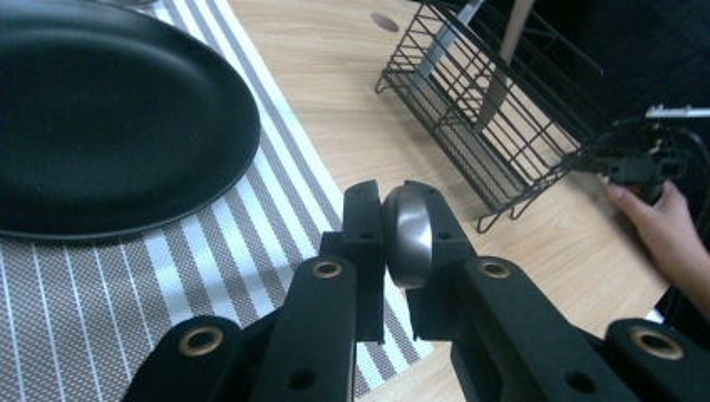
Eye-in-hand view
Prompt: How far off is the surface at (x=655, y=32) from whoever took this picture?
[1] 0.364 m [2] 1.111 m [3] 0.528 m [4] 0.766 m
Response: 2

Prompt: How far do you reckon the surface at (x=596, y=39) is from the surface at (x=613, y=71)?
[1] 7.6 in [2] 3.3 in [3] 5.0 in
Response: 3

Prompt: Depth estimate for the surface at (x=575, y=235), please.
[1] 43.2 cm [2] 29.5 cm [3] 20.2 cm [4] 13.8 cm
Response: 1

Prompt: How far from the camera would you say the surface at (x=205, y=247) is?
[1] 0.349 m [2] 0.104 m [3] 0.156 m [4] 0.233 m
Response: 4

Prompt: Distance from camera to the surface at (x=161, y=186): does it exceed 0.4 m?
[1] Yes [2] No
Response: 2

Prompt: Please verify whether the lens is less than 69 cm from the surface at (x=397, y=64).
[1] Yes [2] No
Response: 1

